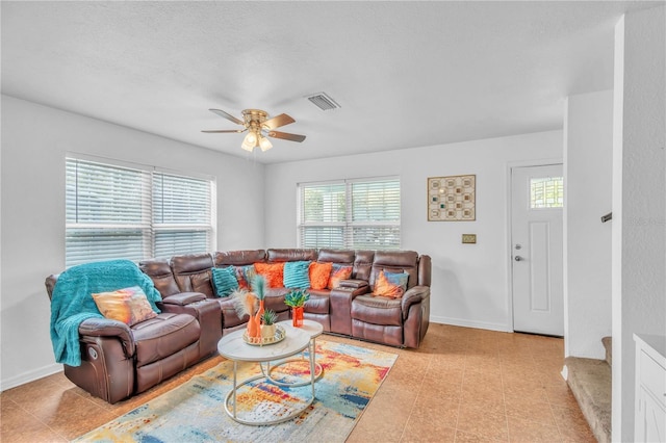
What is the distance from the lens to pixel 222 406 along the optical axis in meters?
2.30

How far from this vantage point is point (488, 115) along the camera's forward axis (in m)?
3.16

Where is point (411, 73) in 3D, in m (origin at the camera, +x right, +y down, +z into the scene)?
(0.57, -1.08, 2.25)

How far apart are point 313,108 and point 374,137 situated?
1244 millimetres

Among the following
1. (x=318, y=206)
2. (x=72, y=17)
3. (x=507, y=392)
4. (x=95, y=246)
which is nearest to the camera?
(x=72, y=17)

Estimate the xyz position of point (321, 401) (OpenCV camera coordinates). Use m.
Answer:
(-0.09, 1.37, 2.34)

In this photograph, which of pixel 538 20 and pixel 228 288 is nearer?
pixel 538 20

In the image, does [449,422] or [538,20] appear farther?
[449,422]

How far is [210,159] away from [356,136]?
2.21m

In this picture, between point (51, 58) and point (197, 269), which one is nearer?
point (51, 58)

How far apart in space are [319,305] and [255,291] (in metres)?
1.48

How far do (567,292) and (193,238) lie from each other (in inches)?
170

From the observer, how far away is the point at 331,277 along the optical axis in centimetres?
426

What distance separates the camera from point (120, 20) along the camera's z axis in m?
1.65

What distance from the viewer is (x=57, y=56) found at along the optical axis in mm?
2010

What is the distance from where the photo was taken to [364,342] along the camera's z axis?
11.7 feet

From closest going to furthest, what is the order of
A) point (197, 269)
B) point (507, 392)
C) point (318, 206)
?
point (507, 392) → point (197, 269) → point (318, 206)

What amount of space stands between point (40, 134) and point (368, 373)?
12.1 feet

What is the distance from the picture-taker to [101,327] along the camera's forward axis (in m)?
2.29

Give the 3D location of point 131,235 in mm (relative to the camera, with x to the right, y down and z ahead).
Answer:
(-2351, 164, 3611)

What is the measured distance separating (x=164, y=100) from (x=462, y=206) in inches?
143

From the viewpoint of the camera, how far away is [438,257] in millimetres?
4297

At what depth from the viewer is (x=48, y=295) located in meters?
2.79
